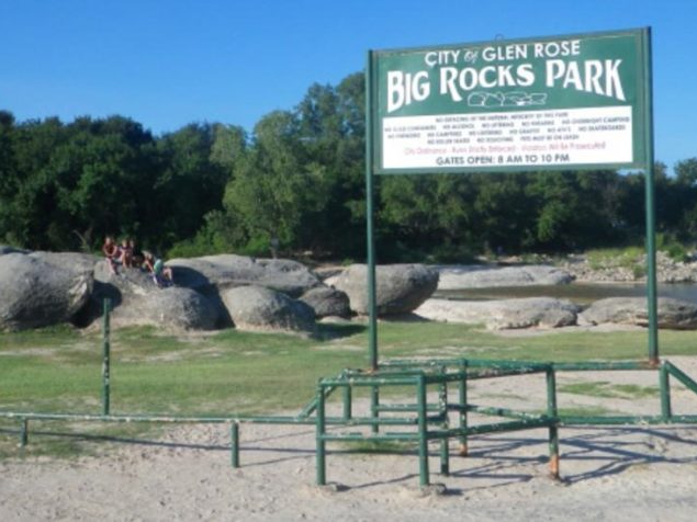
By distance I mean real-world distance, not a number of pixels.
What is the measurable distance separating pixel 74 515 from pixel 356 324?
1947 cm

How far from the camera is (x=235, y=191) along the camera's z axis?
61.2 metres

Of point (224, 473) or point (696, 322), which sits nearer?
point (224, 473)

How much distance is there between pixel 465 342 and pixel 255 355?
4468 millimetres

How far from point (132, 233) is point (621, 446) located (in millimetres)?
52797

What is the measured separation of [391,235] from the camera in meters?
73.3

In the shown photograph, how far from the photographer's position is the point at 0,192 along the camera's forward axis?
190 feet

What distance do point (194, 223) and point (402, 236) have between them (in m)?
15.9

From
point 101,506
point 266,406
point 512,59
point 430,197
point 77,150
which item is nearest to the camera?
point 101,506

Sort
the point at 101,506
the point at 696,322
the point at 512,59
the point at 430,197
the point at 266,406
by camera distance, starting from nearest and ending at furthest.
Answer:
the point at 101,506
the point at 512,59
the point at 266,406
the point at 696,322
the point at 430,197

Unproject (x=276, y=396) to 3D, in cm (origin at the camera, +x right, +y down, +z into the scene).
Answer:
(-85, 159, 1271)

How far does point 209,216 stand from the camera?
2469 inches

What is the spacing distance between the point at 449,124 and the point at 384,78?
28.9 inches

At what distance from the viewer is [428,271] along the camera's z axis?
2993 centimetres

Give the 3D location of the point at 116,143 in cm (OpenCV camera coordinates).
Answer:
(-1311, -668, 6100)

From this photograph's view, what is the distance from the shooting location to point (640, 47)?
8.94 m

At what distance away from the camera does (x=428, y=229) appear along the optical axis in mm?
74330

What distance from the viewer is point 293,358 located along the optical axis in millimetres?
18589

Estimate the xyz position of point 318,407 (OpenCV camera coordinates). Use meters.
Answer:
(-0.22, 1.11, 8.19)

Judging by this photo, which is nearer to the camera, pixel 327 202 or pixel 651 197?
pixel 651 197

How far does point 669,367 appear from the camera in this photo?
8629mm

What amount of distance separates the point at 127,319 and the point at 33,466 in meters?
15.5
